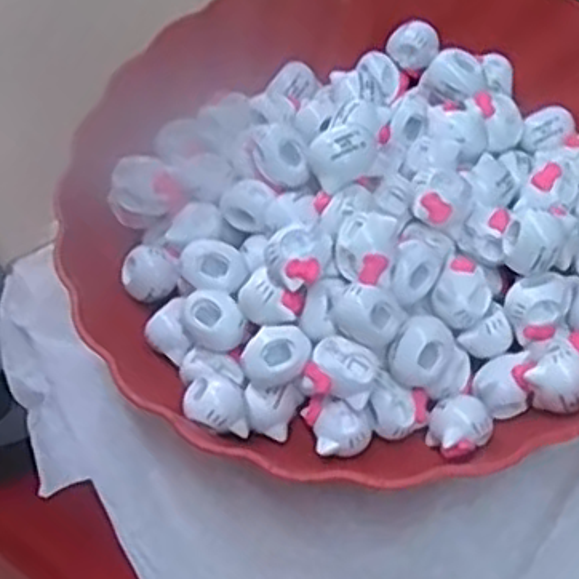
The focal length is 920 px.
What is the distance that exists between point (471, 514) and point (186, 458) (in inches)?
4.15

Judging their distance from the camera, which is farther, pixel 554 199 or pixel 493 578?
pixel 554 199

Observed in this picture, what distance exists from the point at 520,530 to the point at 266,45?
9.44 inches

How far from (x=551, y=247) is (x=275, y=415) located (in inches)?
4.58

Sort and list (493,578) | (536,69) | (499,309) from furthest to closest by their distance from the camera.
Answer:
(536,69)
(499,309)
(493,578)

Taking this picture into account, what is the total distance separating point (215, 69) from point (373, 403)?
17.4 cm

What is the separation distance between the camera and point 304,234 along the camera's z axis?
1.074ft

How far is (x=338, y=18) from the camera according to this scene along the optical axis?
1.399ft

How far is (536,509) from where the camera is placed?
31.8 centimetres

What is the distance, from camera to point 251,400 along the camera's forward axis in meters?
0.334

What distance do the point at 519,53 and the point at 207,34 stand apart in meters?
0.139

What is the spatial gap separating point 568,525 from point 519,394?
0.050 m

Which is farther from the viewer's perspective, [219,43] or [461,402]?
[219,43]

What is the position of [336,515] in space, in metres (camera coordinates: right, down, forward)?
(0.017, 0.080, 0.321)

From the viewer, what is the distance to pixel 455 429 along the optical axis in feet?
1.038

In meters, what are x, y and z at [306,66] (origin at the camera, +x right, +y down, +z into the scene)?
(0.008, -0.101, 0.427)

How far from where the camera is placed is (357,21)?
427mm

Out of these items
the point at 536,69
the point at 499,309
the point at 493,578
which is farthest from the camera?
the point at 536,69

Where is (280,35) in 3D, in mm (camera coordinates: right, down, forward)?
(-3, -113, 423)

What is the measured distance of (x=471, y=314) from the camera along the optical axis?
0.331 metres

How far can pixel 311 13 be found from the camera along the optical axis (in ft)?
1.388

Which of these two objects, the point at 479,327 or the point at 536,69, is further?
the point at 536,69

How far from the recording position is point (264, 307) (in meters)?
0.330
